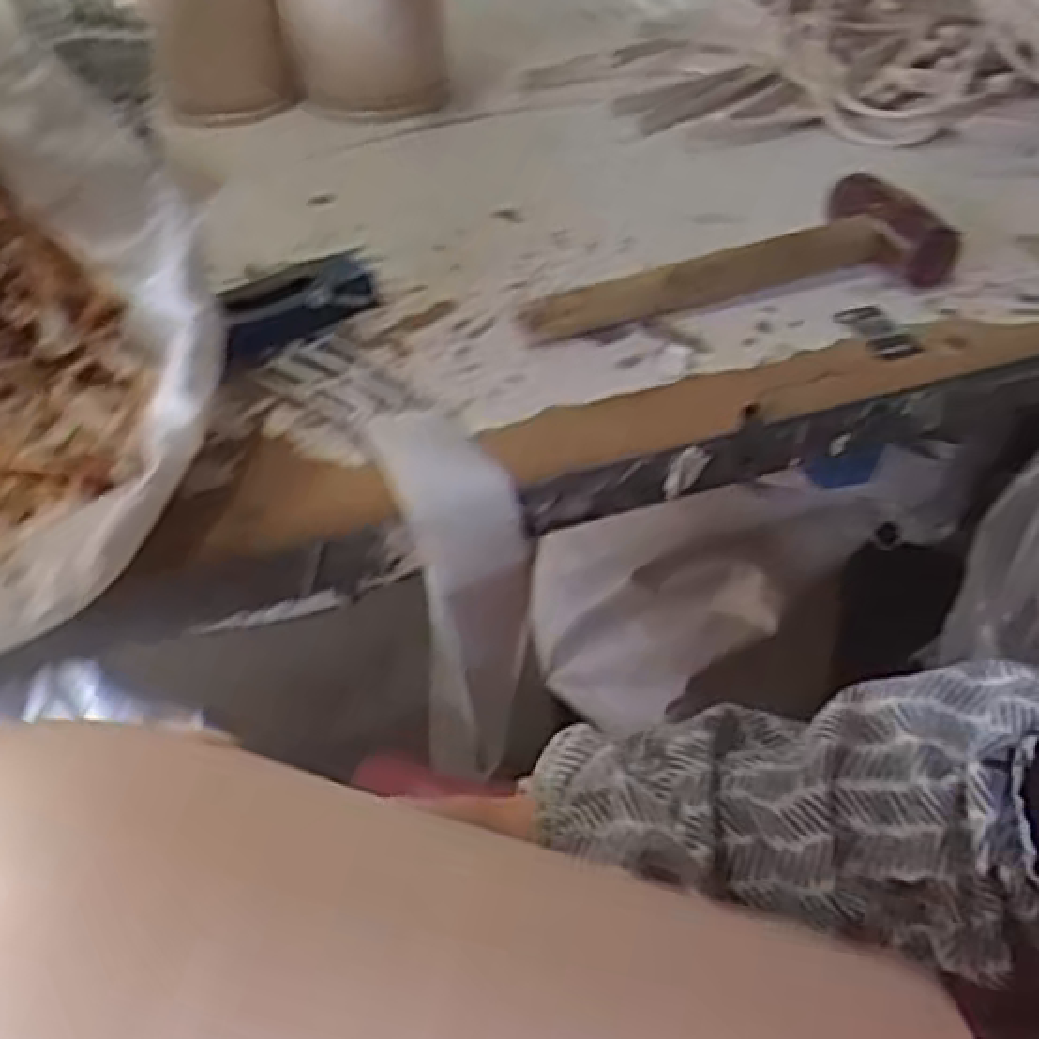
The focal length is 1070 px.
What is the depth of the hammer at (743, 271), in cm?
69.2
